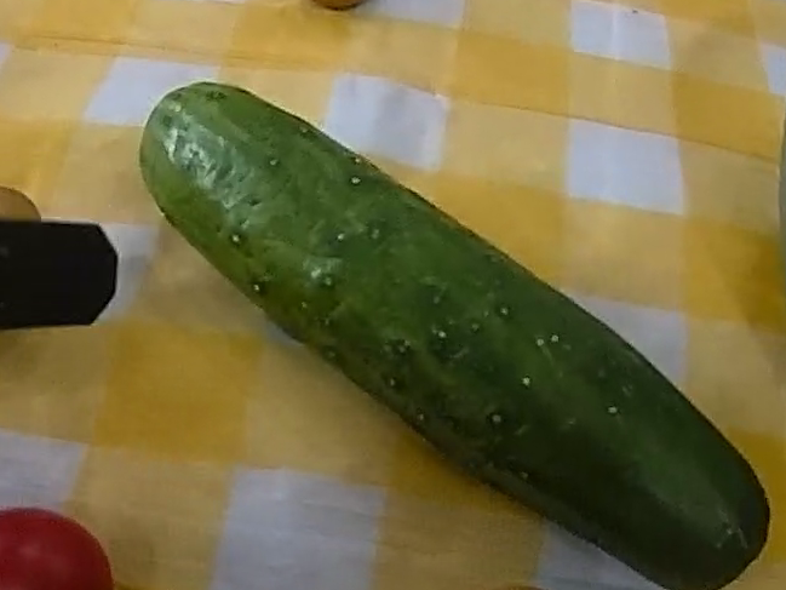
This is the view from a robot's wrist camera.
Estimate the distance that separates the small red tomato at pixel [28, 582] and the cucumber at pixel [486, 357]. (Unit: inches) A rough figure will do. approximately 3 inches
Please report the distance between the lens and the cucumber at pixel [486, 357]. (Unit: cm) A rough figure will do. approximately 15 centimeters
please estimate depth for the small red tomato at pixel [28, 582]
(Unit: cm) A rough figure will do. approximately 15 centimeters
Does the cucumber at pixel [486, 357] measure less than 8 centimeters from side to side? yes
